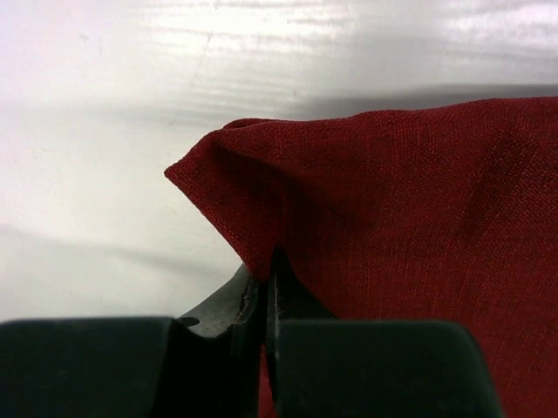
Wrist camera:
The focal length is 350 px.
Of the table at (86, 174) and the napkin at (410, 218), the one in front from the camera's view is the napkin.
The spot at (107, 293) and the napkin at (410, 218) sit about 9.0 inches from each other.
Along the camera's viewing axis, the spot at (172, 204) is 8.0 inches out.
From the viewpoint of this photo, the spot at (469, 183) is 5.3 inches away.
